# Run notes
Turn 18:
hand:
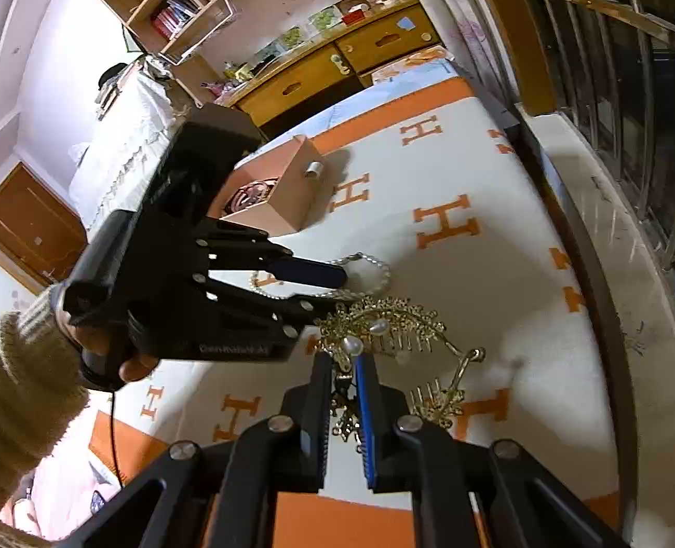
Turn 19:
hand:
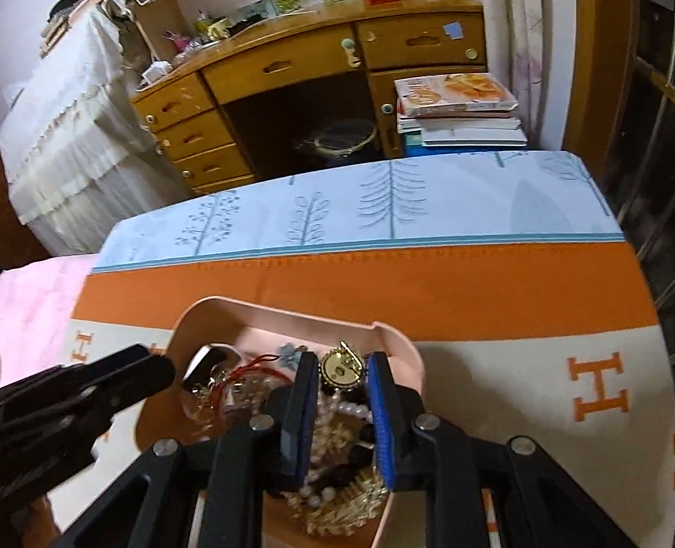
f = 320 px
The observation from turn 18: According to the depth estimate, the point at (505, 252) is 179 millimeters from the camera.
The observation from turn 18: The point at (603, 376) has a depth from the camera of 109 millimeters.
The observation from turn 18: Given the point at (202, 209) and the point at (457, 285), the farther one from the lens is the point at (457, 285).
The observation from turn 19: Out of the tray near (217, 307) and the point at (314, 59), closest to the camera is the tray near (217, 307).
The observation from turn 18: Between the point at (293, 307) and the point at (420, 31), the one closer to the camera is the point at (293, 307).
